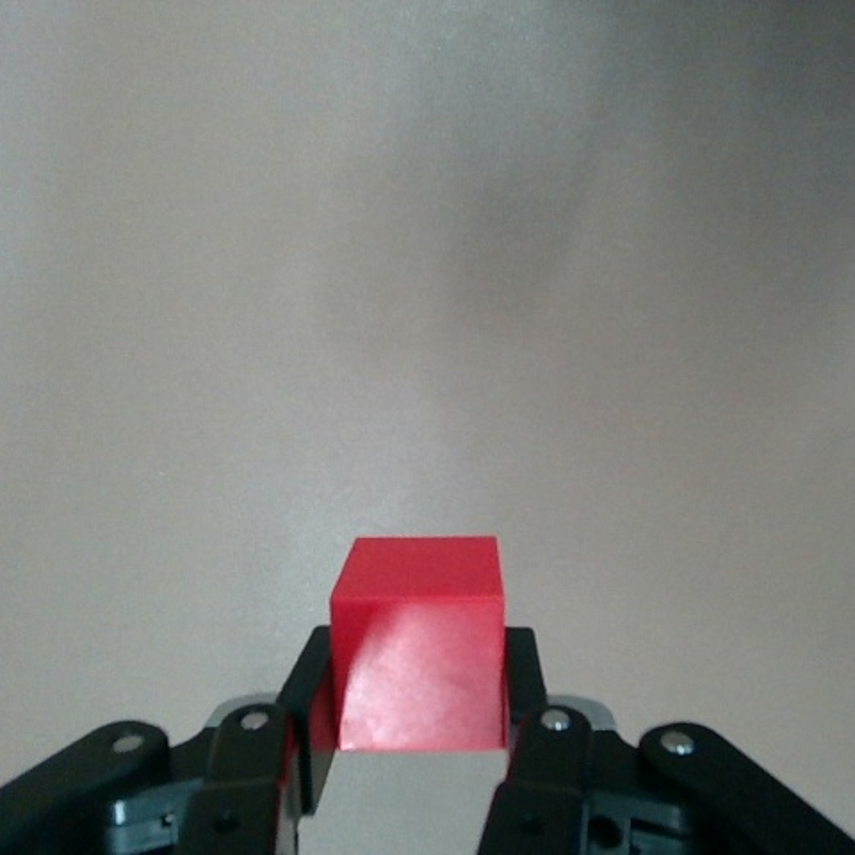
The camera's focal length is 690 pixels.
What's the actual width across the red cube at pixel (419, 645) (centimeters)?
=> Roughly 3.5 cm.
